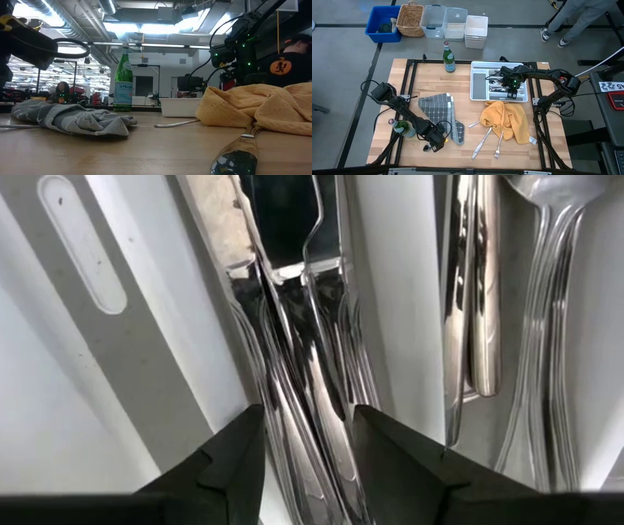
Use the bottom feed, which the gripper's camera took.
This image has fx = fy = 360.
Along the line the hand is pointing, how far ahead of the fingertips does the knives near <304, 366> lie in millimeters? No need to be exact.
8 millimeters

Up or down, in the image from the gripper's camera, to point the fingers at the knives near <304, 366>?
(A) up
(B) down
(A) up

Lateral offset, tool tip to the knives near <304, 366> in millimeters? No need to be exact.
left 2 millimeters

